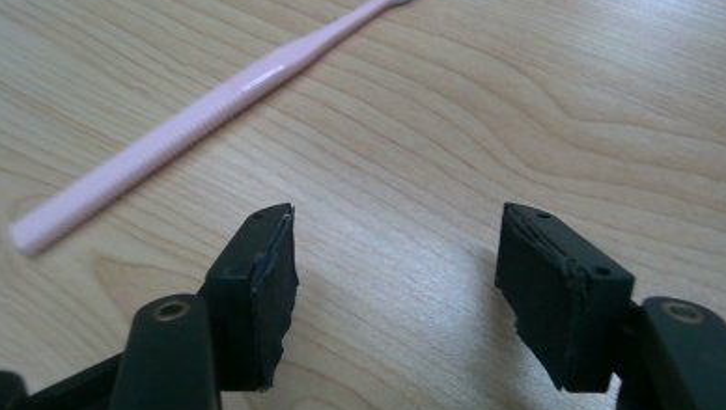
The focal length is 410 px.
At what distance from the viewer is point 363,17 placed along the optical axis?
162mm

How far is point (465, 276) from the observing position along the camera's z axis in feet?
0.377

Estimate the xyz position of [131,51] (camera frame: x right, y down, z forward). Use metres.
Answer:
(-0.097, -0.064, 0.169)

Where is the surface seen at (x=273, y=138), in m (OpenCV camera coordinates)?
(-0.031, -0.023, 0.142)

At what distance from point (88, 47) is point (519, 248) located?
19.0cm

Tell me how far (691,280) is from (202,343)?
12.4 cm

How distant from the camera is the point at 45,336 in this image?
0.117m

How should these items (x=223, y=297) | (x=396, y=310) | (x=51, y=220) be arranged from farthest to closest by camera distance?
1. (x=51, y=220)
2. (x=396, y=310)
3. (x=223, y=297)

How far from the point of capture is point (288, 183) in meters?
0.133

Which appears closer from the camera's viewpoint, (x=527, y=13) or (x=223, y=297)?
(x=223, y=297)

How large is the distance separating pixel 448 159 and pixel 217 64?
99 millimetres

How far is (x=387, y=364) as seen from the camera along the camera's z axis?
106 millimetres

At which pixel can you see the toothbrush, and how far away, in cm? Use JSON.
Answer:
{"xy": [198, 118], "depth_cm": 14.5}

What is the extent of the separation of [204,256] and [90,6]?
144 mm

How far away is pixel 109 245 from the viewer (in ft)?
0.423

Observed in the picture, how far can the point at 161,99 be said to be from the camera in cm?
15.5

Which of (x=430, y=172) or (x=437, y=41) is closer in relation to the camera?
(x=430, y=172)

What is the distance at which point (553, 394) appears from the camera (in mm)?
100
